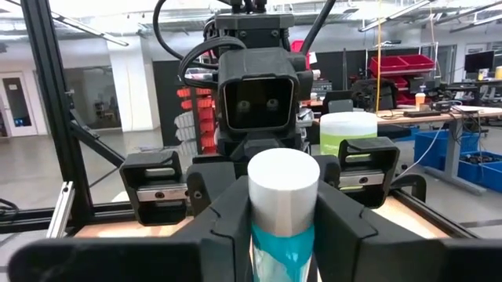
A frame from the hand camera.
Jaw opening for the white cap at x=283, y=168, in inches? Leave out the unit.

0.8

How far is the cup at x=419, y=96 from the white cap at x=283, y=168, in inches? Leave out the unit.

118.7

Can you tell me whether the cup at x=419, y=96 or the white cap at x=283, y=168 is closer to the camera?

white cap

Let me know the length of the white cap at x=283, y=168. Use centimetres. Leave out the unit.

3.0

